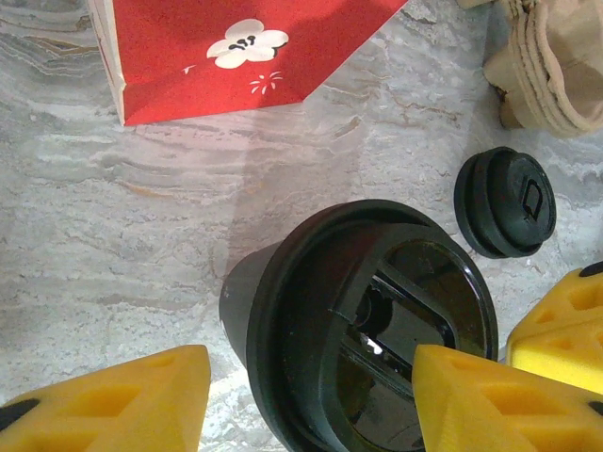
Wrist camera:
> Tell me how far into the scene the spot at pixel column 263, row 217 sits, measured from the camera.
0.221 metres.
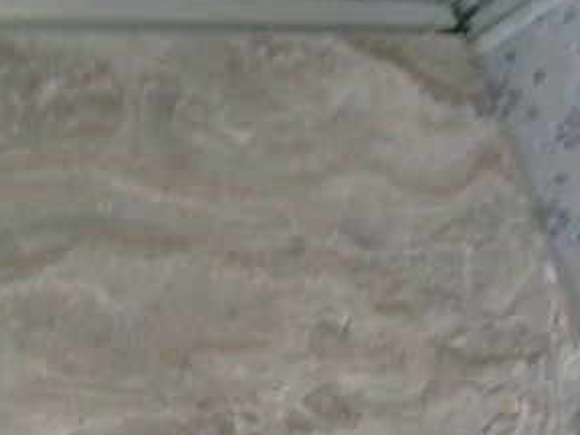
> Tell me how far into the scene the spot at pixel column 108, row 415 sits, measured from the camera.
0.358 metres.
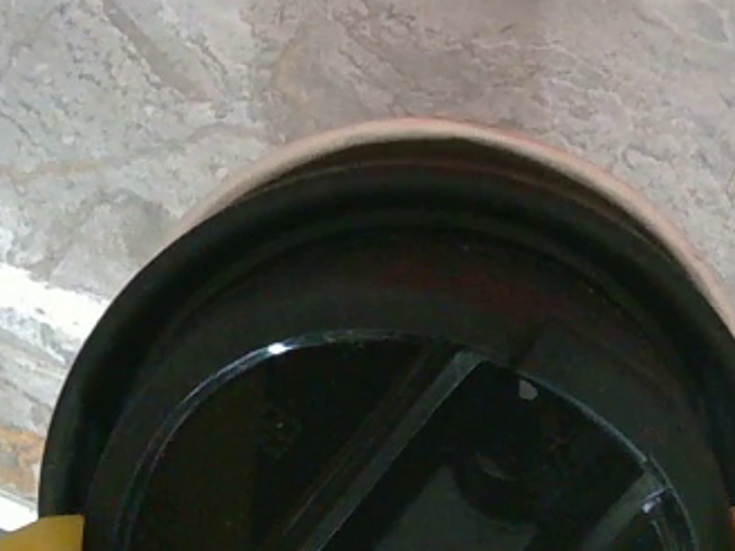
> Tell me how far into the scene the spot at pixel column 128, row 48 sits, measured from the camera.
0.212 metres.
